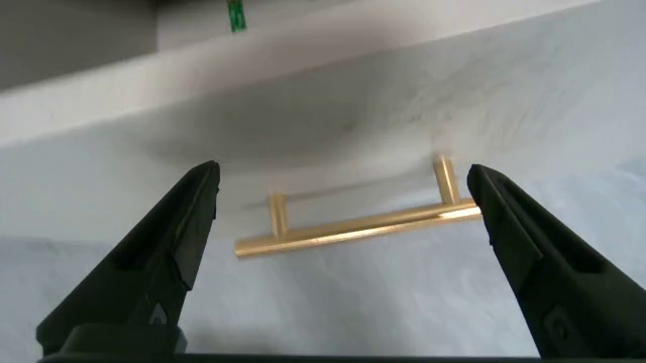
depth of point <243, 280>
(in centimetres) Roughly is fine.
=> Depth: 27cm.
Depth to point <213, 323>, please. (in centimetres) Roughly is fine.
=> About 26cm from the camera.
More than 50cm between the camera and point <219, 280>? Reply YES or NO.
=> NO
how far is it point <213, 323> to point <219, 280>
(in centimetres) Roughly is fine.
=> It comes to 3cm.
